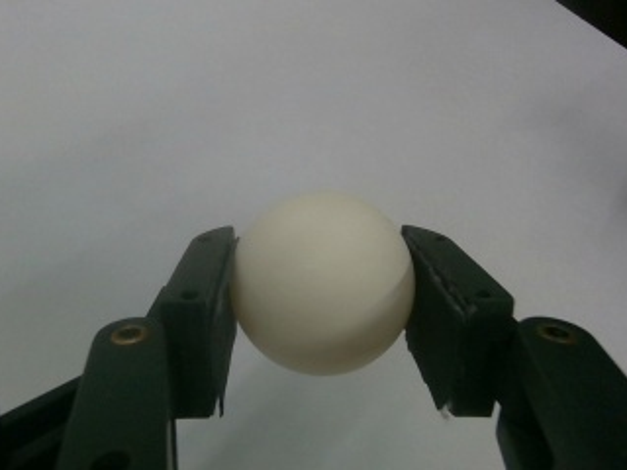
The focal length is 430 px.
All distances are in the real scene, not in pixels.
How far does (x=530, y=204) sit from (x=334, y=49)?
0.524 ft

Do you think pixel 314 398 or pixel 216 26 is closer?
pixel 314 398

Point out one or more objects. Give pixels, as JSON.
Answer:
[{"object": "small white smooth ball", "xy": [322, 282]}]

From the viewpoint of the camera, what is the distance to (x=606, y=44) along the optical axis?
1.433ft

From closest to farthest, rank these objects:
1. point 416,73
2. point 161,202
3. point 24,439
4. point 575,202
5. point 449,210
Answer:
point 24,439 < point 161,202 < point 449,210 < point 575,202 < point 416,73

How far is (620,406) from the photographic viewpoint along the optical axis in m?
0.06

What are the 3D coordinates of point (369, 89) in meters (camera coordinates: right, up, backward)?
(0.036, 0.094, -0.278)

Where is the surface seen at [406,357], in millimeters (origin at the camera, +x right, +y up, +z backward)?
(39, -52, -186)

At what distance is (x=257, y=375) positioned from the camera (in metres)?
0.16

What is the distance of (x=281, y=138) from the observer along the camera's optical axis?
0.23 meters

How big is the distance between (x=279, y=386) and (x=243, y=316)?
85mm

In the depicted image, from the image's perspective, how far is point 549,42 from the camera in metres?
0.40

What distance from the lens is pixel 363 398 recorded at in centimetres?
17.0

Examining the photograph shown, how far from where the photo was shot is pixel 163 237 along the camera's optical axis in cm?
17.6

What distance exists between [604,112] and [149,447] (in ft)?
1.38

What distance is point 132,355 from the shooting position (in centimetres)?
6.2

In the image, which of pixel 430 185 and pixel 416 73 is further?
pixel 416 73

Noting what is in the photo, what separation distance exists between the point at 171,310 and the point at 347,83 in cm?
23.7
